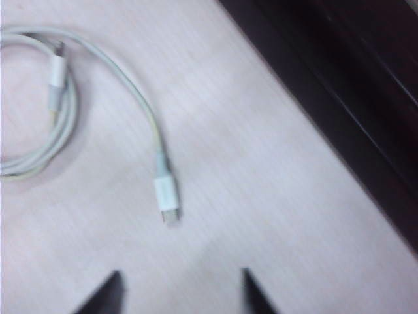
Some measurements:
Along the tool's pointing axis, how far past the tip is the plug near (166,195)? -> Estimated 55 mm.
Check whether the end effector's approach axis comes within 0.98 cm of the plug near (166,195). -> no
